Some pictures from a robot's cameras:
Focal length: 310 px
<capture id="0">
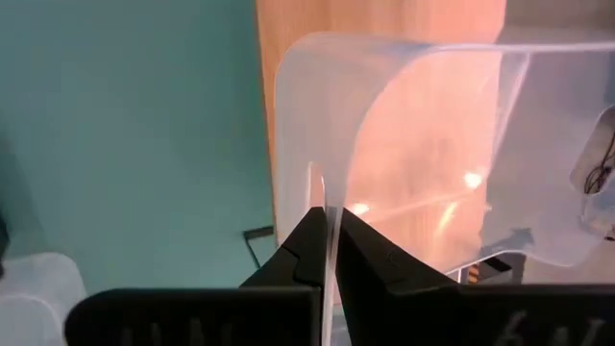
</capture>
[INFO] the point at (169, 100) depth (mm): 308
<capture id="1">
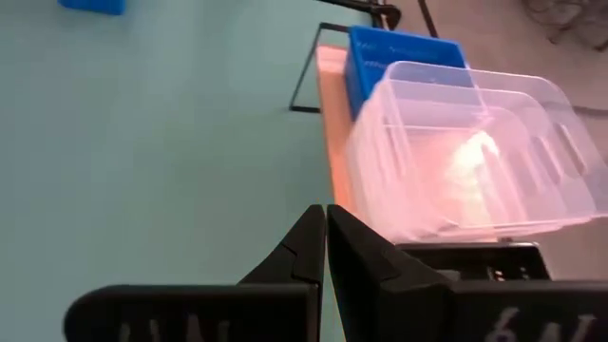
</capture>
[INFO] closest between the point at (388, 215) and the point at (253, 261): point at (388, 215)
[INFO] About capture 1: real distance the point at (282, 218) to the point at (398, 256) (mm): 399
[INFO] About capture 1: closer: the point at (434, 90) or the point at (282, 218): point at (434, 90)
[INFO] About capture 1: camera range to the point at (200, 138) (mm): 484
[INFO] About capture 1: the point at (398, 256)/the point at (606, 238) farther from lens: point at (606, 238)
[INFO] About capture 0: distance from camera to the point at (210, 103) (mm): 323
